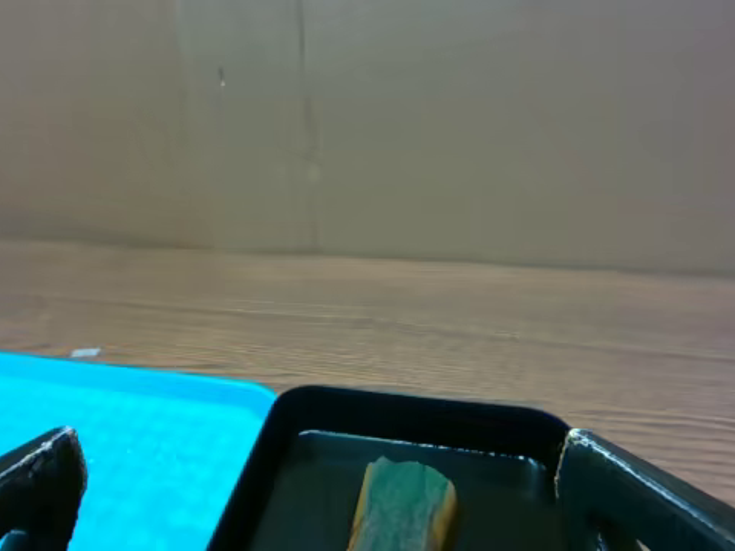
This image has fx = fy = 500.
depth reading for the point at 625,395 (inches): 16
depth reading for the point at 62,181 (inches): 27
depth reading for the point at 380,525 (inches): 10
depth reading for the point at 401,380 (inches): 16
